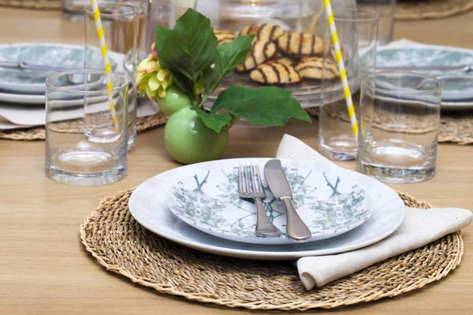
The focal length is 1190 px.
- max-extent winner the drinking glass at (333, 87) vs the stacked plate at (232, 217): the stacked plate
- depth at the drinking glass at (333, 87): 145 cm
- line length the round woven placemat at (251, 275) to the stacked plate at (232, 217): 9 cm
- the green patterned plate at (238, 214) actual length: 20 cm
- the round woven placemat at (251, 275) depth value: 109 cm
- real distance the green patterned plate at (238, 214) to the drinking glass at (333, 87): 33 cm
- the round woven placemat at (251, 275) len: 34 cm
